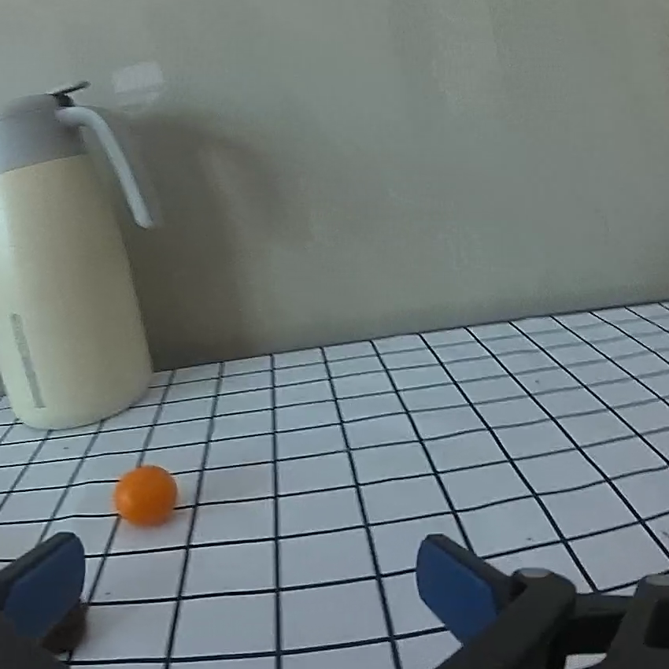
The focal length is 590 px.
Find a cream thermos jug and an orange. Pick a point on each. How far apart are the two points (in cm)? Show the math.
Cream thermos jug: at (46, 245), depth: about 42.4 cm
Orange: at (142, 491), depth: about 32.1 cm
Difference across the image: about 19.6 cm
Depth difference = 42.4 - 32.1 = 10.3 cm
Distance = sqrt(difference across the image^2 + depth difference^2) = sqrt(19.6^2 + 10.3^2) = 22.1 cm
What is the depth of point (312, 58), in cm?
48.1
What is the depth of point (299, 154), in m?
0.517
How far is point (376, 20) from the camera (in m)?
0.463
